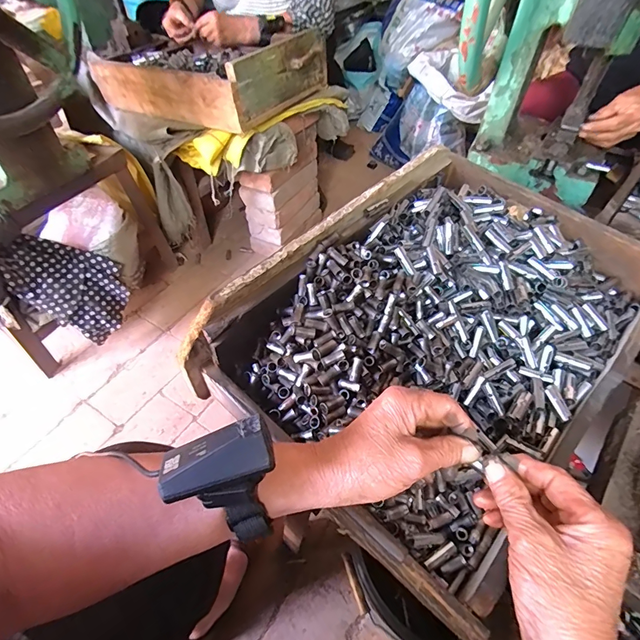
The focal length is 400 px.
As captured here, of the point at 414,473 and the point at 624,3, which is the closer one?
the point at 414,473

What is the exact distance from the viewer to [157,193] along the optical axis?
1.06m

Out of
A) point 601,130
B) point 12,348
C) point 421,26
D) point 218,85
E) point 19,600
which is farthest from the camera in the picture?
point 421,26

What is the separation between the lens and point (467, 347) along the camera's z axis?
1.551 feet

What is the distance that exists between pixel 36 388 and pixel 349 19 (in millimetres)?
1856

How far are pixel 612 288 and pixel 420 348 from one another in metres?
0.30

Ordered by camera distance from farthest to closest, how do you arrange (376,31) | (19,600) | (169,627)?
(376,31) > (169,627) > (19,600)

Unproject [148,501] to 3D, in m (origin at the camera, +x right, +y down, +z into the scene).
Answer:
(-0.112, 0.118, 0.260)

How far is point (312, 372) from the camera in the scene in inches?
16.53

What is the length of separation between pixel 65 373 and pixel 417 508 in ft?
2.96

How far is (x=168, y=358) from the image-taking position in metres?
0.98

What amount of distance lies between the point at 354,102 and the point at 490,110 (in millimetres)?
1130

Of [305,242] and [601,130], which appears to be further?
[601,130]

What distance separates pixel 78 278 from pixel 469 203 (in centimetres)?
77.5

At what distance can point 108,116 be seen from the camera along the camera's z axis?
0.99 m

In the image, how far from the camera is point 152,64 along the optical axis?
0.90 metres

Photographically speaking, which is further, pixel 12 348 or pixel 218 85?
pixel 12 348

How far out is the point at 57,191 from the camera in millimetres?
807

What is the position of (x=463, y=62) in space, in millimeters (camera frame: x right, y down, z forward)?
(222, -398, 616)

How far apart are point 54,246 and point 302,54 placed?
0.68 metres

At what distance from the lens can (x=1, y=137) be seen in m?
0.64

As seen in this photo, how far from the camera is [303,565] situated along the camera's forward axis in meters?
0.70

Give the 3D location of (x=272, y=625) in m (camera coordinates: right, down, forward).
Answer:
(-0.078, 0.497, 0.649)
